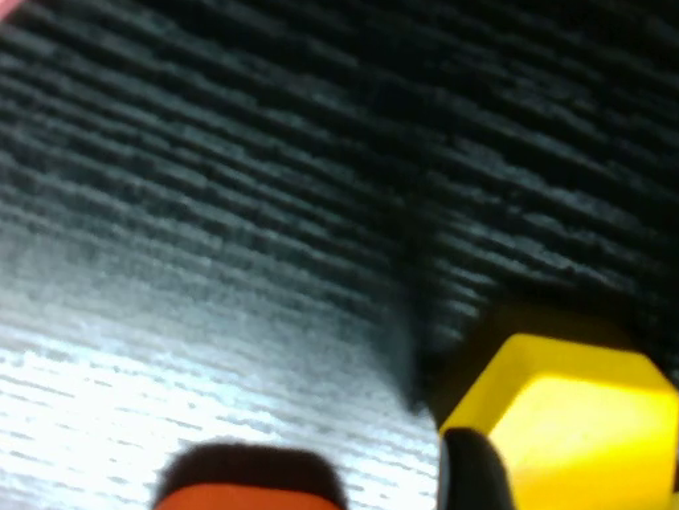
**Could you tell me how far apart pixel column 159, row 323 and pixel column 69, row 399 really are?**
0.020 m

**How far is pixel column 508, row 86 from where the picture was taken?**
0.114 m

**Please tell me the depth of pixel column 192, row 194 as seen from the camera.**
0.115 m

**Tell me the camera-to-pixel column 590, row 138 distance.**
0.119 m

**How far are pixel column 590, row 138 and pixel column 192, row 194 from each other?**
0.058 m

